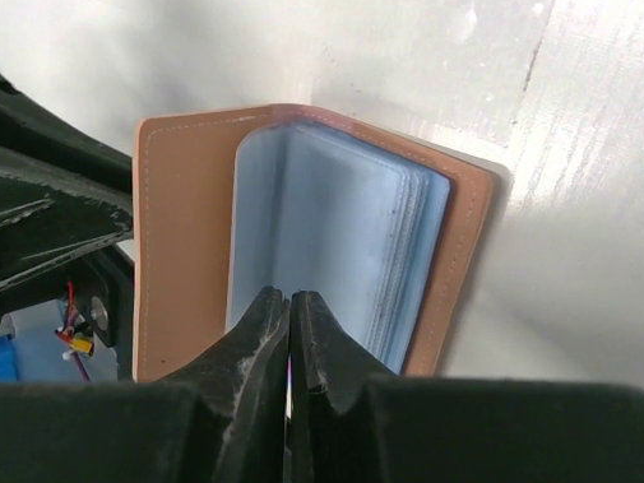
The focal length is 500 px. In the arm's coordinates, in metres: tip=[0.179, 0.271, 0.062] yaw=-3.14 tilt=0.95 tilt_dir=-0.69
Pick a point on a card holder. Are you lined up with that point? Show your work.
Card holder: at (188, 151)
Going straight down, the gripper lands at: (382, 262)
Offset right in the image: about -0.048 m
Offset up in the image: about 0.038 m
Image right, in the arm's axes = (cos(yaw), sin(yaw)) = (cos(-3.14), sin(-3.14)) = (-1.000, -0.002)
Image up, in the arm's axes = (-sin(yaw), cos(yaw)) = (0.002, -1.000)
Move = offset right * image right + offset up * image up = -0.048 * (-1.000, -0.002) + 0.038 * (0.002, -1.000) = (0.048, -0.038) m
Goal = tip + move = (0.179, 0.271) + (0.048, -0.038) = (0.227, 0.233) m
Length of the move = sqrt(0.048^2 + (-0.038)^2) = 0.061 m
Lined up (within 0.02 m)? 0.061 >= 0.02, so no
